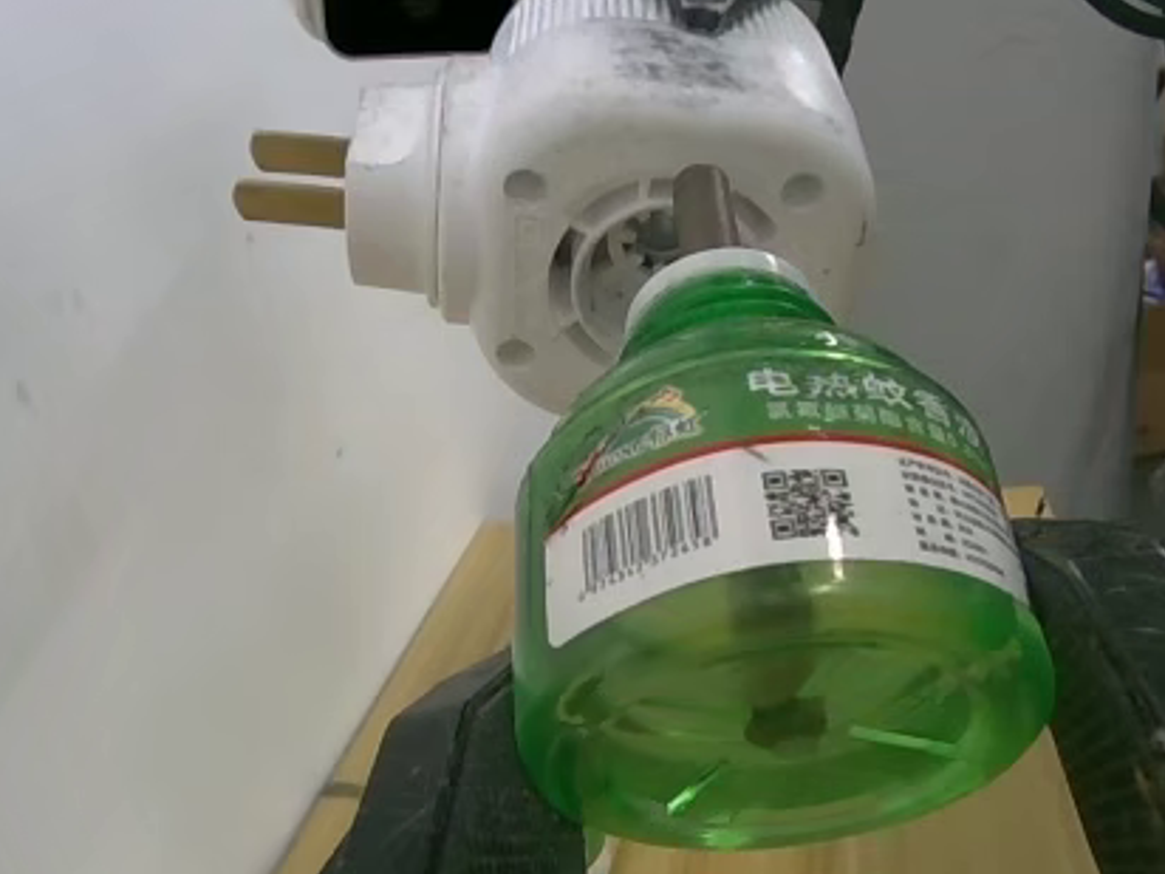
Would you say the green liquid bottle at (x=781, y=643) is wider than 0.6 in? Yes
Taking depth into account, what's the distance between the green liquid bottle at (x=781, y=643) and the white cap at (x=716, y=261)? 4.7 cm
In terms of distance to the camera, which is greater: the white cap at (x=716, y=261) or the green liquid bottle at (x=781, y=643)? The white cap
